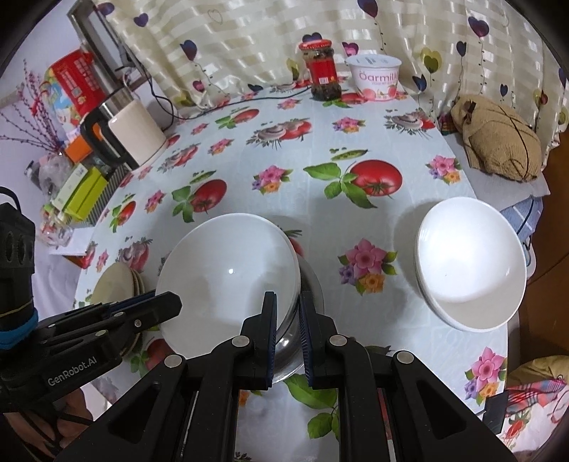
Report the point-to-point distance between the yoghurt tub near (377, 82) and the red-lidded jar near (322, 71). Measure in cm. 10.8cm
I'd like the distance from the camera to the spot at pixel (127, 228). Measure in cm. 36.4cm
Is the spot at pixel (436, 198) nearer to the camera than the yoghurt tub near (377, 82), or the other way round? the spot at pixel (436, 198)
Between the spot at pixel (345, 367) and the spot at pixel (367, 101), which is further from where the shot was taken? the spot at pixel (367, 101)
